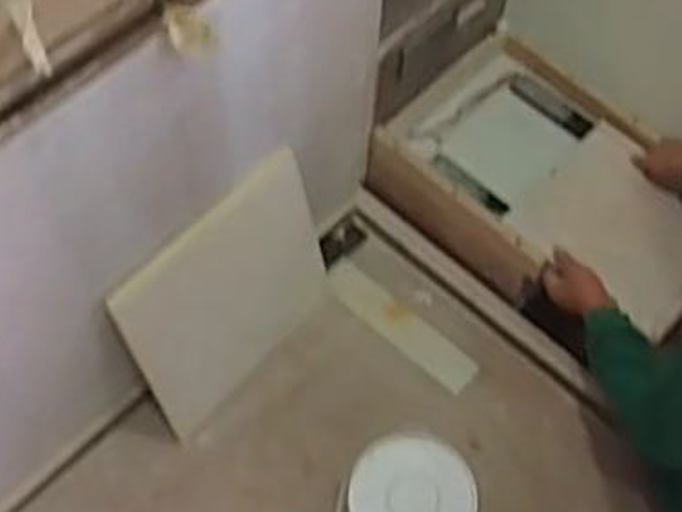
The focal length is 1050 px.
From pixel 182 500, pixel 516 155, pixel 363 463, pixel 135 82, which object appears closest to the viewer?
pixel 135 82

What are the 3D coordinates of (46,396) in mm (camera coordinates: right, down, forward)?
(-395, 188, 1437)

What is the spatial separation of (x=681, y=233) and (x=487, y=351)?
36.8 cm

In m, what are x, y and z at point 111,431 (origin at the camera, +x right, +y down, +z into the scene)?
(-0.344, 0.262, 1.605)

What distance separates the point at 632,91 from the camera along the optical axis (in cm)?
172.4

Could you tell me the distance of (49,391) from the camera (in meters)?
1.439

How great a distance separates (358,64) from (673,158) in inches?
22.15

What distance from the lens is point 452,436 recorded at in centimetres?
165.2

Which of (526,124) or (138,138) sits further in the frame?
(526,124)

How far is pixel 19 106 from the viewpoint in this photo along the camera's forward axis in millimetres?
1066

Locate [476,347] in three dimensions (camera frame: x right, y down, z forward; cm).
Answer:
(22.0, 14.9, 171.3)

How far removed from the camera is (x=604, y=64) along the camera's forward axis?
1741mm

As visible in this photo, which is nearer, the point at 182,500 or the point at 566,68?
the point at 182,500

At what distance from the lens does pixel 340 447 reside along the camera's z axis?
166.6cm

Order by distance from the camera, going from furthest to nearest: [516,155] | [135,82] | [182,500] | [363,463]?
[516,155] → [182,500] → [363,463] → [135,82]

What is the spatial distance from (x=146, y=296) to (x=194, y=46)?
1.381 ft

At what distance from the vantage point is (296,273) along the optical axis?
1.704 meters

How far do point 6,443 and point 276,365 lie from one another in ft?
1.474

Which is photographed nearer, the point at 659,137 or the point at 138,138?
the point at 138,138

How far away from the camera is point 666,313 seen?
1.647m

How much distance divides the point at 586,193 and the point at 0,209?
0.977 metres

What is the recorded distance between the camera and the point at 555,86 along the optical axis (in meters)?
1.805

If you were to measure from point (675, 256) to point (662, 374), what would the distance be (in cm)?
44.1
